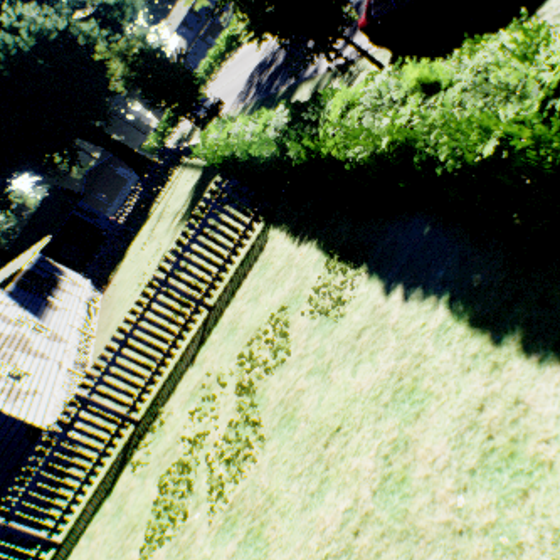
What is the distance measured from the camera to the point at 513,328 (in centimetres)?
502

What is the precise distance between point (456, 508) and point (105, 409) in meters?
10.5

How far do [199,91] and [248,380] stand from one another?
73.1 feet

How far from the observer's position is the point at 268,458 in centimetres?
780

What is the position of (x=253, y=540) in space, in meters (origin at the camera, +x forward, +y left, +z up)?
(7.16, 0.27, -3.04)

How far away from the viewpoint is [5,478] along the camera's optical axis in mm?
17537

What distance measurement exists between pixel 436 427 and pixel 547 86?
130 inches

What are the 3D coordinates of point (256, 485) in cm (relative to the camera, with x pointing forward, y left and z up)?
(773, 26, -261)

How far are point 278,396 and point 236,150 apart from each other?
6.68 meters

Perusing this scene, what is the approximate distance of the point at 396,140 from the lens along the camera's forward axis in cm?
532

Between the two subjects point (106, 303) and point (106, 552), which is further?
point (106, 303)

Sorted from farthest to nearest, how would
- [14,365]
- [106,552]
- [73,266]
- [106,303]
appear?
[73,266] > [106,303] > [14,365] > [106,552]

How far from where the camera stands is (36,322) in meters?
24.6

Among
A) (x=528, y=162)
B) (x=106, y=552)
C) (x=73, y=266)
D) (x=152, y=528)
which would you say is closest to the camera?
(x=528, y=162)

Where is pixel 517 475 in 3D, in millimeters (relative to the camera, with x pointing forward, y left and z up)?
(4351, -1864, -1477)

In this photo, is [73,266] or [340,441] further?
[73,266]

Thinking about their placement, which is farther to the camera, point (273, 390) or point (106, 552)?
point (106, 552)

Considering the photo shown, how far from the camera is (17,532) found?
541 inches

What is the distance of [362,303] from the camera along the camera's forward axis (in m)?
7.62

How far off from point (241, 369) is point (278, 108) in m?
4.94

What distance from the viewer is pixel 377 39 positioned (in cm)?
1111

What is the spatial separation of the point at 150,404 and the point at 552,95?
40.0ft

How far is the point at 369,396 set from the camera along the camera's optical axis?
649cm
